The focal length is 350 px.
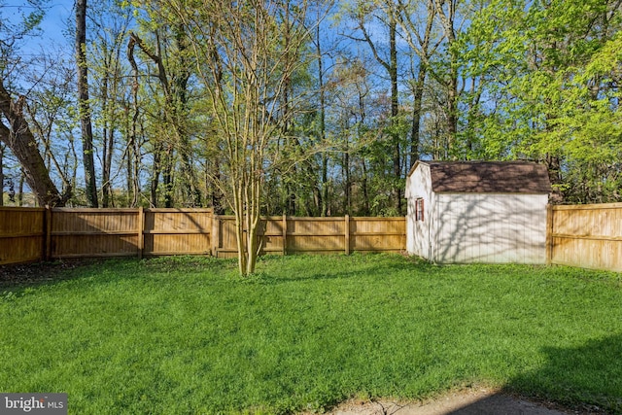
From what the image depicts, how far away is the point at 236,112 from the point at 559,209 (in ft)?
30.1

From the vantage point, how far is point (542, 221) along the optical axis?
10.1 metres

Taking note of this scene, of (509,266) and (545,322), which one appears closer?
(545,322)

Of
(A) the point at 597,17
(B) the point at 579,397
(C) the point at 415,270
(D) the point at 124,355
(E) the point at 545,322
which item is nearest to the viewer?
(B) the point at 579,397

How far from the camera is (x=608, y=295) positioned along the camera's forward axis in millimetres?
6223

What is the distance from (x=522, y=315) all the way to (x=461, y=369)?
2.38 meters

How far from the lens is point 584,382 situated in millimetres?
3166

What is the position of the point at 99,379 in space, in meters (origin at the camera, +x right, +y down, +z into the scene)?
(-1.93, 1.57, 3.17)

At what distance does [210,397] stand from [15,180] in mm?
24749

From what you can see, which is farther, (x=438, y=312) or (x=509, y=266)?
(x=509, y=266)

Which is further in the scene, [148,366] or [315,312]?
[315,312]

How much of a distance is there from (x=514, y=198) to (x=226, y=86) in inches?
354

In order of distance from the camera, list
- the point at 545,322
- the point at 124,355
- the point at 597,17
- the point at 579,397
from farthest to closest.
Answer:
the point at 597,17
the point at 545,322
the point at 124,355
the point at 579,397

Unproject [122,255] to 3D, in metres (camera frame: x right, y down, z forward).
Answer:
(-5.70, 1.44, 10.49)

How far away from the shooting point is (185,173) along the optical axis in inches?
516

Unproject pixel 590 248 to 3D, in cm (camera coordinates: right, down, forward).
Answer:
(700, 102, 867)

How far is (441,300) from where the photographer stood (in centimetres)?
598

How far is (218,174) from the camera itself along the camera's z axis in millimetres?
9367

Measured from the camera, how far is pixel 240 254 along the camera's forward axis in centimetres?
770

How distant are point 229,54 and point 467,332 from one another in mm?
6935

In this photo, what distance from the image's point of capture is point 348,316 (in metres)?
5.12

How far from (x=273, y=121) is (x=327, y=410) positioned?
821 cm

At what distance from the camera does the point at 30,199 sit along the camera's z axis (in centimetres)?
2238
